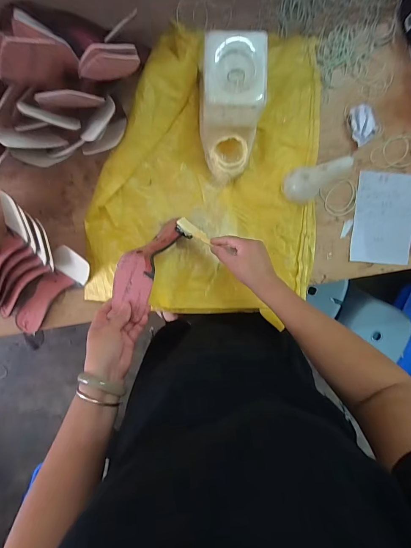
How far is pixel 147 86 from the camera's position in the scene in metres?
0.512

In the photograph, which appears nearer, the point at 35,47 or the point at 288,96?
the point at 35,47

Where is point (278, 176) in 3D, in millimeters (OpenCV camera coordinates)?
(152, -201, 572)

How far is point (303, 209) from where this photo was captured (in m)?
0.575

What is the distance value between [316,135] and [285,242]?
0.719ft

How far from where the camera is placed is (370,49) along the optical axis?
562mm

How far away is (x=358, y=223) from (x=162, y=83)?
1.594 feet

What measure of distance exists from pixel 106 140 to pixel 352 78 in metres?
0.517

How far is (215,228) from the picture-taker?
0.575 m

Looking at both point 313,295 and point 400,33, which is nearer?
point 400,33

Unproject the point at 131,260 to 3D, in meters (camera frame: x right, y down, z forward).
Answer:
(-0.128, -0.023, 0.480)

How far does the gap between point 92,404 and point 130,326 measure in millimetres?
126

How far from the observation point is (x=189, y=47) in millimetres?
499

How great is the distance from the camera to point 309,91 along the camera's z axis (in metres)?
0.545

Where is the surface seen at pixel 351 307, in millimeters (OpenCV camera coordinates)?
(553, 126, 1049)

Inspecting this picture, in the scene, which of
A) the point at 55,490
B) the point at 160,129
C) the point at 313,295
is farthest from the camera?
the point at 313,295

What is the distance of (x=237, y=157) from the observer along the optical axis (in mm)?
538

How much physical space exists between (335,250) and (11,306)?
2.285 feet

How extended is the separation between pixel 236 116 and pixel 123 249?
31.7 cm

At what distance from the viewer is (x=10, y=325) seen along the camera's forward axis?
2.095ft

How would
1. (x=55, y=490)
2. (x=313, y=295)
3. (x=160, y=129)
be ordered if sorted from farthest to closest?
1. (x=313, y=295)
2. (x=160, y=129)
3. (x=55, y=490)

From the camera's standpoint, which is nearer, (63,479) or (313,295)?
(63,479)

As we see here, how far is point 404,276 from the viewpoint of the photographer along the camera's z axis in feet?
5.436
